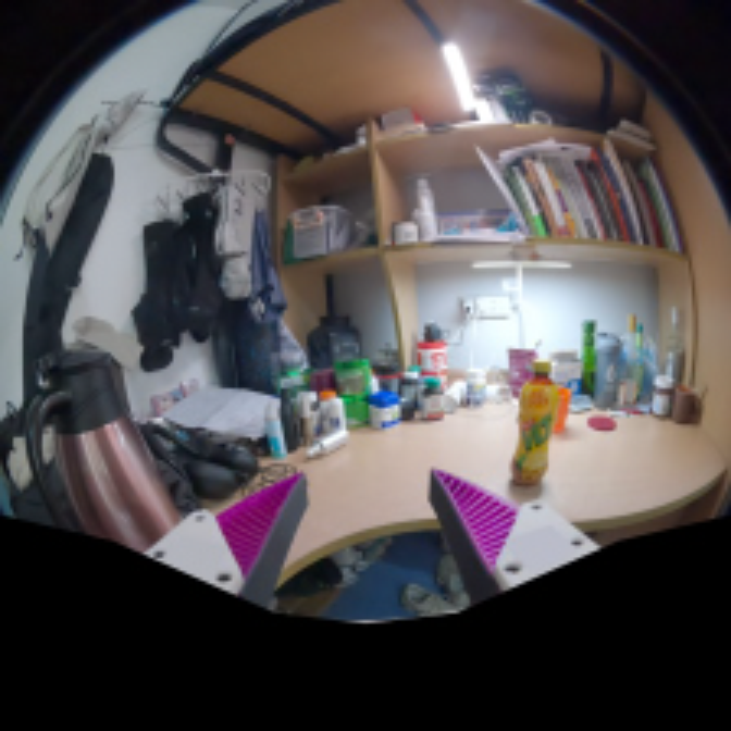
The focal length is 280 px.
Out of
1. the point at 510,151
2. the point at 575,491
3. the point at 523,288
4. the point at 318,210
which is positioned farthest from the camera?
the point at 523,288

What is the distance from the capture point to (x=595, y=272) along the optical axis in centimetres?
77.5

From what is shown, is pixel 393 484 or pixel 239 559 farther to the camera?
pixel 393 484

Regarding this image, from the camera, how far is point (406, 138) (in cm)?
61.9

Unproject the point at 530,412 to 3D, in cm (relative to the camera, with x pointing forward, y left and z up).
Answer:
(37.2, -24.3, -7.3)

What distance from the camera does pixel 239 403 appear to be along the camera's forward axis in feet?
2.038

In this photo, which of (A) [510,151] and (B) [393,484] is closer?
(B) [393,484]

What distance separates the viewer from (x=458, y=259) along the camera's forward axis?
2.957 ft

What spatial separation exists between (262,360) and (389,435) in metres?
0.416

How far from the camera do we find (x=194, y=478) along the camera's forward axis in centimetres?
38.4

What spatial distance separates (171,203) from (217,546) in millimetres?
846

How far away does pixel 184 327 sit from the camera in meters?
0.606

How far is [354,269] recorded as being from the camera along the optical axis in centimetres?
109.3

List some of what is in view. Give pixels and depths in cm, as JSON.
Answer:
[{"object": "pale wooden desk", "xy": [393, 478], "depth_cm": 48.6}]

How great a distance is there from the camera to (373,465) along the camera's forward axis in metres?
0.541

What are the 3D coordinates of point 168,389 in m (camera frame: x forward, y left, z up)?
(0.622, 0.531, -0.070)

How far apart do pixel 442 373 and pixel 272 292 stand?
0.581 meters

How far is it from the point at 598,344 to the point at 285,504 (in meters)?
0.868
